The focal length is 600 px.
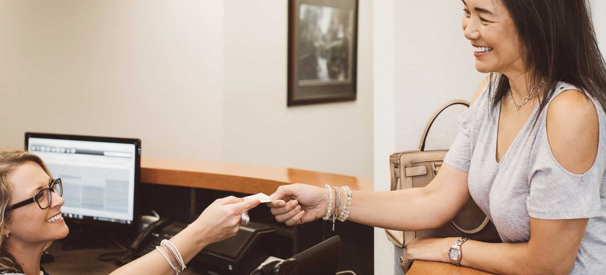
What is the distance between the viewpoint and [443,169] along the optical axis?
161 cm

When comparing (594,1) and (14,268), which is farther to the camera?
(594,1)

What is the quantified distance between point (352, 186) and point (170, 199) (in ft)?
3.14

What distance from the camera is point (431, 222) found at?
1611mm

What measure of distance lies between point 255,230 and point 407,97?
752mm

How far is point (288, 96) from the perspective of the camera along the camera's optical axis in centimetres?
469

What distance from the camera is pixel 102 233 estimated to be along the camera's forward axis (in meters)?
2.73

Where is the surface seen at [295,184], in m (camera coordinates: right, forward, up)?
(-0.02, 1.71, -0.13)

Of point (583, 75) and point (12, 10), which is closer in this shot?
point (583, 75)

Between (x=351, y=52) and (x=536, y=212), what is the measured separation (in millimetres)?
4261

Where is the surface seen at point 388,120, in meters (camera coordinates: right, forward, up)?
(0.28, 1.99, 0.06)

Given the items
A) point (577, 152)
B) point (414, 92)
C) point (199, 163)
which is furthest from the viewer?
point (199, 163)

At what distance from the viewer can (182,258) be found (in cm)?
142

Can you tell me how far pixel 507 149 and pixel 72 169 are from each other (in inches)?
76.8

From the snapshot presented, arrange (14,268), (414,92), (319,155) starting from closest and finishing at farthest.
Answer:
(14,268) → (414,92) → (319,155)

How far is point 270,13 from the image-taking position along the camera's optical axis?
14.7ft

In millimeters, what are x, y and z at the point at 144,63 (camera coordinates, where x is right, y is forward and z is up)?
(-1172, 4340, 549)

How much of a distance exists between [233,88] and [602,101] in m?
3.17

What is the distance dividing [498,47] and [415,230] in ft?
1.89

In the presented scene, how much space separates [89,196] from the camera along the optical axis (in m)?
2.59

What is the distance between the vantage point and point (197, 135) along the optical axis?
4.26 m

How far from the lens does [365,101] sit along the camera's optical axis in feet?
18.5

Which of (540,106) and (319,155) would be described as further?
(319,155)
